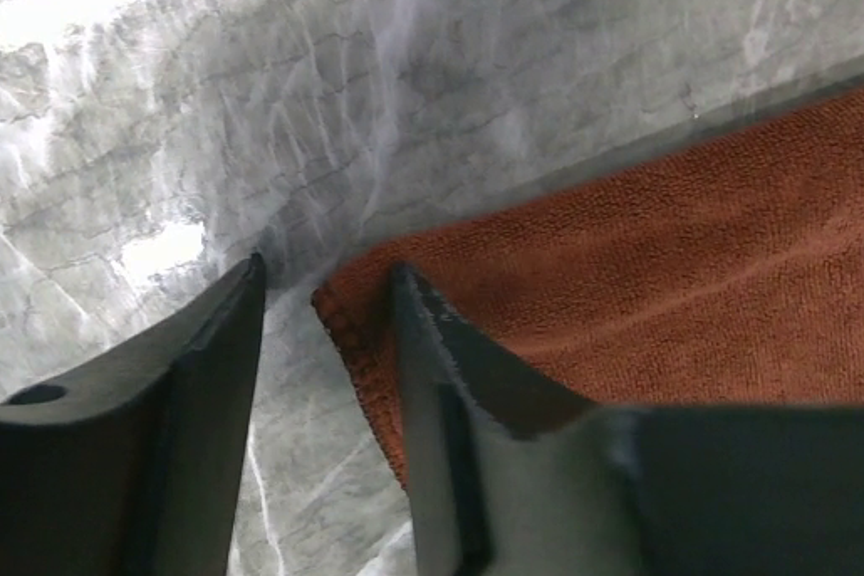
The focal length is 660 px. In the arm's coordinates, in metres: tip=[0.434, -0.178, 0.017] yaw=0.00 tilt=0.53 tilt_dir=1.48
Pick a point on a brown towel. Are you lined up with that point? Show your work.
Brown towel: at (718, 272)
Spot straight below the gripper: (327, 269)
Error right in the picture ≈ 0.090 m
Error up in the picture ≈ 0.000 m
Picture right, in the arm's axes = (cos(yaw), sin(yaw)) = (cos(0.00), sin(0.00)) = (1.000, 0.000)
Picture up, in the arm's axes = (-sin(yaw), cos(yaw)) = (0.000, 1.000)
Move = error right × picture right + error up × picture up = 0.090 × (1.000, 0.000) + 0.000 × (0.000, 1.000) = (0.090, 0.000) m
Target = tip + move = (0.434, -0.178) + (0.090, 0.000) = (0.524, -0.178) m
Length of the move = √(0.090² + 0.000²) = 0.090 m
Lined up (within 0.02 m)? 0.090 ≥ 0.02, so no
